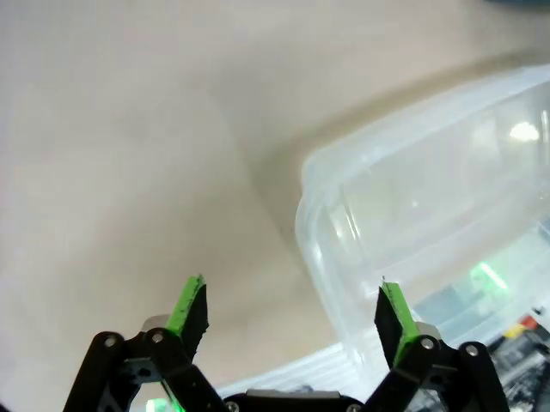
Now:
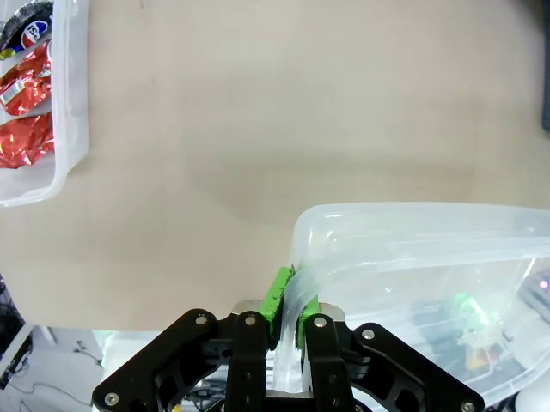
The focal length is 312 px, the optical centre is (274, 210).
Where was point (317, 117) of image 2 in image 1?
[73, 166]
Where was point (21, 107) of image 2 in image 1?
out of view
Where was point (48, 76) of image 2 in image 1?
out of view
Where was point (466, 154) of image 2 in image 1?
[338, 98]
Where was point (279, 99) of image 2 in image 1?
[31, 168]
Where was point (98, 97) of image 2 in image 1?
out of view
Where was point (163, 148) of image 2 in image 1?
out of view
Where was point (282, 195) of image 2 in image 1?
[94, 269]
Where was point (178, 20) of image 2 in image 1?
out of view
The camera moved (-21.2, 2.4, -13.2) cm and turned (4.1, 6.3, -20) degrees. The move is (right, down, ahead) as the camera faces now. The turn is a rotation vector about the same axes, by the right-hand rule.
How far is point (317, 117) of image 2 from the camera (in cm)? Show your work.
Match in image 1: (73, 166)
Lens distortion: too large to triangulate
Depth ~ 33.2 cm
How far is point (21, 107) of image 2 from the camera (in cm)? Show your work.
Match in image 1: out of view, so can't triangulate
Depth ~ 26.2 cm
